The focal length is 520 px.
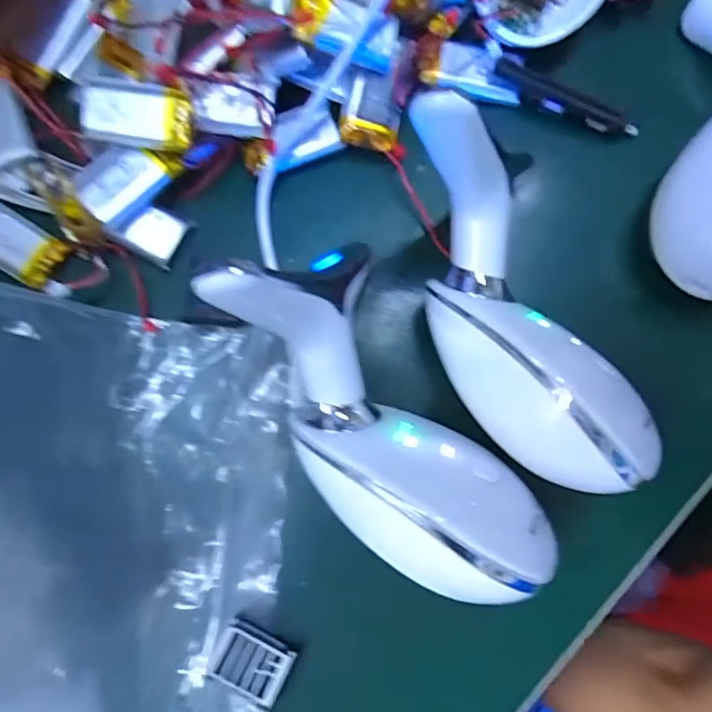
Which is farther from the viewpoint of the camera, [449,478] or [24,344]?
[24,344]

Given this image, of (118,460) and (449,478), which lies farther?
(118,460)

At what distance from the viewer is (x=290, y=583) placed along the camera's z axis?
0.575ft

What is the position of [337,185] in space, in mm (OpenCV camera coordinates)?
(-7, -68, 209)

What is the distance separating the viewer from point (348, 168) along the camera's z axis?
207 mm

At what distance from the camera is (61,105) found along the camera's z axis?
0.200 metres

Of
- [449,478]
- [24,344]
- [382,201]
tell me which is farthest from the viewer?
[382,201]

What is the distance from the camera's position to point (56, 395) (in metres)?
0.177

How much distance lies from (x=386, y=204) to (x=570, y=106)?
81mm

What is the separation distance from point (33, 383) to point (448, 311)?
13.8 centimetres

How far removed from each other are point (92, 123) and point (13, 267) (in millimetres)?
58

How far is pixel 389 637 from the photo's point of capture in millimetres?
173

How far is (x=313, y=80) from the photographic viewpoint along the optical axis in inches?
7.52

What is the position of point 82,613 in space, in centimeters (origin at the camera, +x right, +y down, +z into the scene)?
(-8.5, 8.0, 16.3)

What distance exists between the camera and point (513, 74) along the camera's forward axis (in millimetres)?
206

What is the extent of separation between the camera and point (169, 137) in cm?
17.6

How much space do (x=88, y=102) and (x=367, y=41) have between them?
0.319ft

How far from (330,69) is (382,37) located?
2.1 cm

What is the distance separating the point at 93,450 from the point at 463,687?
145mm

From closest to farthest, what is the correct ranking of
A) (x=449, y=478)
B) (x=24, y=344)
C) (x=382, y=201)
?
(x=449, y=478), (x=24, y=344), (x=382, y=201)

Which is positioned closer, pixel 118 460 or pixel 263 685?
pixel 263 685

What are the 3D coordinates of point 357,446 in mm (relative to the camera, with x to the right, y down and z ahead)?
(0, 25, 148)

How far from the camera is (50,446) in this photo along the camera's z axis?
0.174 m
